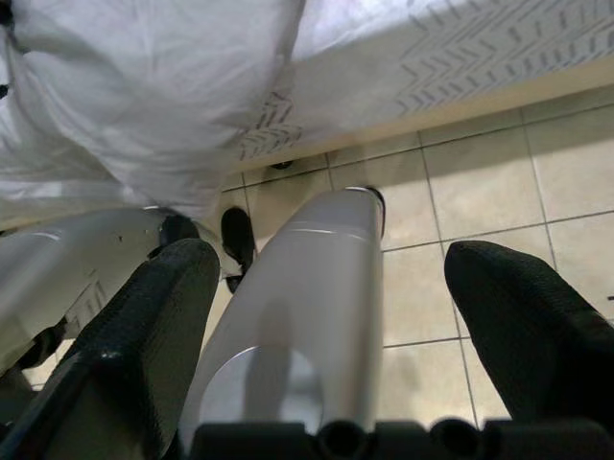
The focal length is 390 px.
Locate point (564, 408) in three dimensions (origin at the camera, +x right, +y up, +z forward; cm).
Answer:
(4.1, -2.9, 6.2)

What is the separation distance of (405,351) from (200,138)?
1.817 feet

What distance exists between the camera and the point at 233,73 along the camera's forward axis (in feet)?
1.028

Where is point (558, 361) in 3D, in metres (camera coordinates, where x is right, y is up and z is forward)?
(0.040, -0.022, 0.062)

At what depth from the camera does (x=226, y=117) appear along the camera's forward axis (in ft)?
1.121

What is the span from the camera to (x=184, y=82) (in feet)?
1.020

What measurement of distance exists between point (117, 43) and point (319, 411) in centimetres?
32.2

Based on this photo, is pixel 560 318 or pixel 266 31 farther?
pixel 266 31

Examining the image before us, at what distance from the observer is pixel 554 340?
6.3 centimetres

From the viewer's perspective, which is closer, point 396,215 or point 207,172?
point 207,172

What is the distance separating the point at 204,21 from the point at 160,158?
134 millimetres

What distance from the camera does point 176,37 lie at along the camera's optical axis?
294 mm

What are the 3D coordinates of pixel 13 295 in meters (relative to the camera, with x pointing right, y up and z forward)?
(-0.181, -0.042, 0.237)

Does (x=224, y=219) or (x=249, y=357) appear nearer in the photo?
(x=249, y=357)

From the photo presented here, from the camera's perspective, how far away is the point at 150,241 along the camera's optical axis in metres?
0.429

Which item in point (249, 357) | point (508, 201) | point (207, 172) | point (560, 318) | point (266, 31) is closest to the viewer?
point (560, 318)

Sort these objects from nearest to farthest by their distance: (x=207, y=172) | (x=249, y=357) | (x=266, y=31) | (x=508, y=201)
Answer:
(x=249, y=357)
(x=266, y=31)
(x=207, y=172)
(x=508, y=201)

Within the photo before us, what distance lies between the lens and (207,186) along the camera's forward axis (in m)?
0.417

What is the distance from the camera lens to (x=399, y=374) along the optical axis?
717mm

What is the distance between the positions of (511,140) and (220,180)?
0.534 m

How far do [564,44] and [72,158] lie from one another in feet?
1.791

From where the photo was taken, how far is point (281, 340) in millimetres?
158

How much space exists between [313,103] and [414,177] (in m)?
0.353
